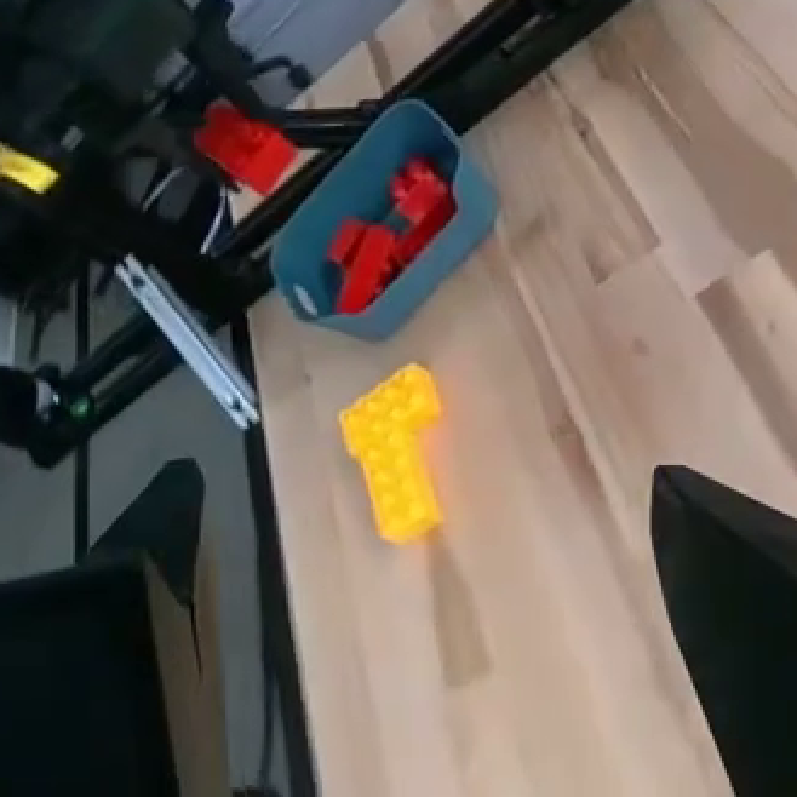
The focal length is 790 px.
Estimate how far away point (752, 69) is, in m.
0.448
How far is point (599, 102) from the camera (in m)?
0.508
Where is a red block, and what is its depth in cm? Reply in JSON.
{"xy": [236, 141], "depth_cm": 42.0}
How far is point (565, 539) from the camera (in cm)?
41.4
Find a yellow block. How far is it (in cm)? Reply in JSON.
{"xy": [398, 408], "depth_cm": 49.0}
